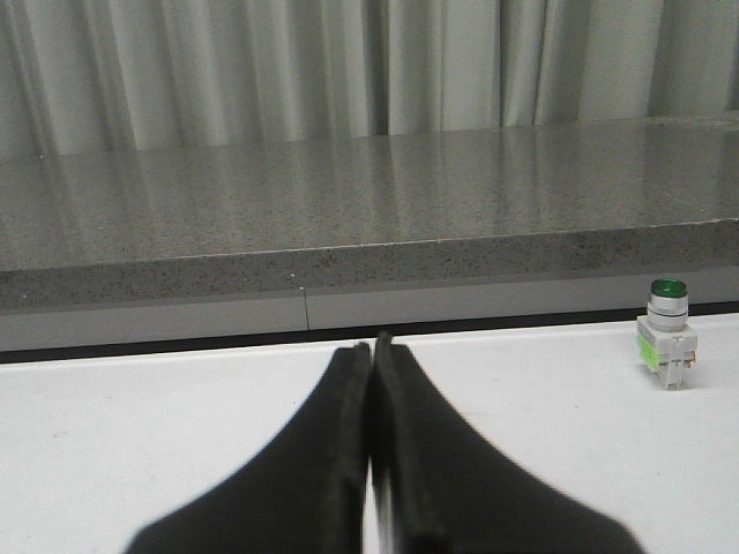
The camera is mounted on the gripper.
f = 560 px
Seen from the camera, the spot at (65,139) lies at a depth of 1106 millimetres.
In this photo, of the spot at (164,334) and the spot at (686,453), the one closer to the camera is the spot at (686,453).
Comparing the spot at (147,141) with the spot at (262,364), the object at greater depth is the spot at (147,141).
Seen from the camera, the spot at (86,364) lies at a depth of 537 millimetres.
